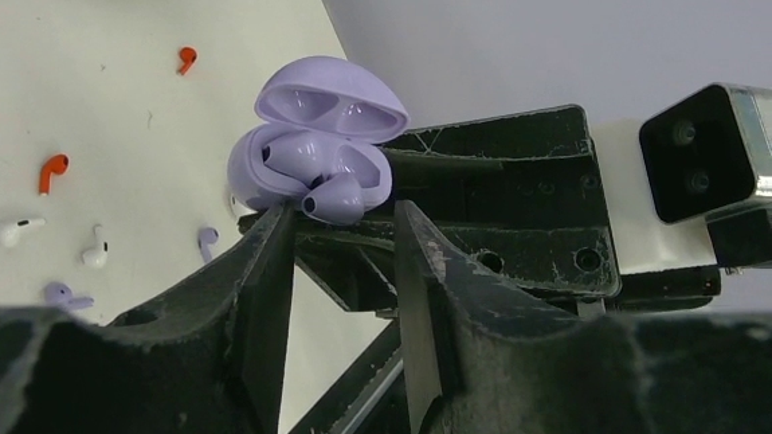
end effector lateral offset to the white earbud at [10, 231] (cm) ... left by 22
TCP approach distance the white earbud at [10, 231] (cm) ... 9
gap fingertips the lavender charging case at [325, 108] (cm) ... 3
